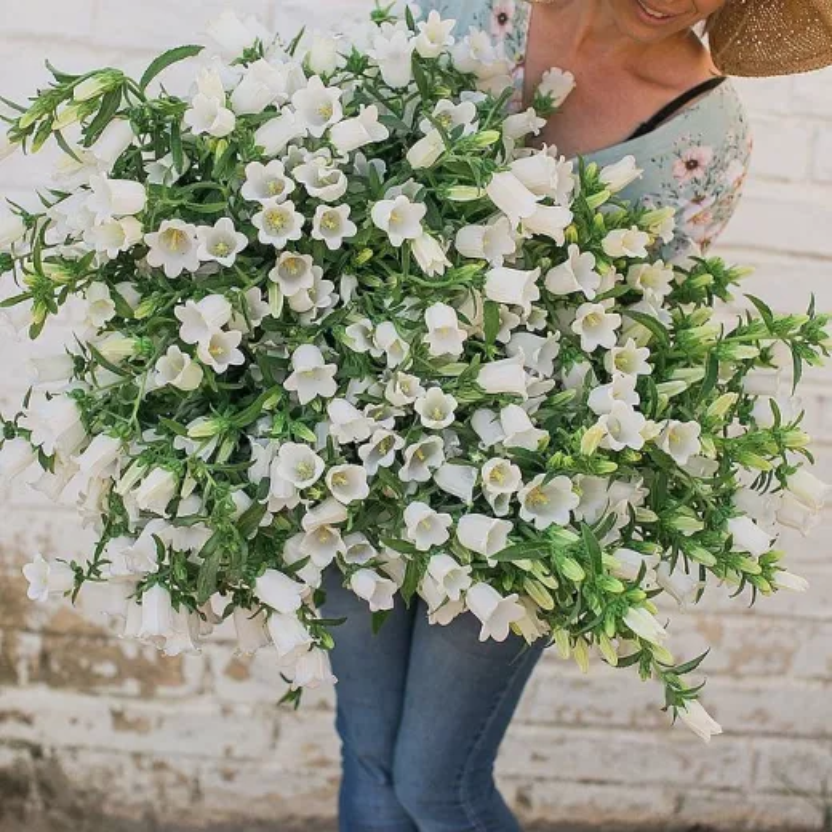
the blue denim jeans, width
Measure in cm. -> about 38 cm
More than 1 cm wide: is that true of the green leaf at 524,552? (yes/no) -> yes
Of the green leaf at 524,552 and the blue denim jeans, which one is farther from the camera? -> the blue denim jeans
